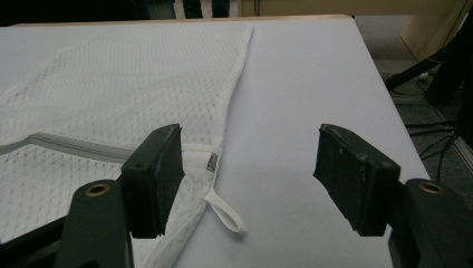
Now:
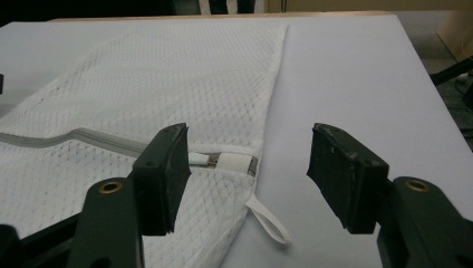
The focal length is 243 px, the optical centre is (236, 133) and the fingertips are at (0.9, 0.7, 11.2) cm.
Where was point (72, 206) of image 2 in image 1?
[29, 211]
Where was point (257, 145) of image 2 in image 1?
[217, 142]
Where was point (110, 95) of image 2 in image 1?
[73, 99]
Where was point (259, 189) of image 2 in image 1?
[218, 183]
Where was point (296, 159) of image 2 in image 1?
[255, 154]
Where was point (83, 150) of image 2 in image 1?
[41, 154]
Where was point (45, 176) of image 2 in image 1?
[0, 183]
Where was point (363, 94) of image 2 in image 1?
[321, 92]
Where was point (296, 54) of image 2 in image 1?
[259, 55]
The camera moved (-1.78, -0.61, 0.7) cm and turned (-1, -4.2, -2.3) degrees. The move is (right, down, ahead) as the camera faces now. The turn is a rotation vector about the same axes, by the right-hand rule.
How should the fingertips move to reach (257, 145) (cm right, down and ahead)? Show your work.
Match in image 1: (217, 142)
Lens distortion: small
Corrected for the turn = (217, 142) rotated by (1, 4.2, 2.3) degrees = (235, 137)
Shift in x = 235 − 257 = -22 px
Pixels from centre = 235 − 236 = -1 px
Depth = (focal length × move right − pixels from centre × move ahead) / shift = (243 × (-1.78) − (-1) × 0.7) / (-22) = (-432.54 − (-0.7)) / (-22) = -431.84 / (-22) = 19.6 cm
Right of the camera = (x − centre x) × depth / focal length = (257 − 236) × 19.6 / 243 = 1.7 cm
Down from the camera = (y − centre y) × depth / focal length = (145 − 133) × 19.6 / 243 = 1.0 cm
From the fingertips = (right, down, depth) − fingertips = (1.7, 1.0, 19.6) − (0.9, 0.7, 11.2) = (0.8, 0.3, 8.4) cm
Would the fingertips close on that exact spot? no
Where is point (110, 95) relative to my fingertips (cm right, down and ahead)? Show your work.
Match in image 1: (73, 99)
Lens distortion: small, but the shift is too small to rely on once the turn is undone
Depth by eye ≈ 28.1 cm
Right of the camera = (x − centre x) × depth / focal length = (110 − 236) × 28.1 / 243 = -14.6 cm
Down from the camera = (y − centre y) × depth / focal length = (95 − 133) × 28.1 / 243 = -4.4 cm
From the fingertips = (right, down, depth) − fingertips = (-14.6, -4.4, 28.1) − (0.9, 0.7, 11.2) = (-15.5, -5.1, 16.9) cm
Would the fingertips close on that exact spot? no
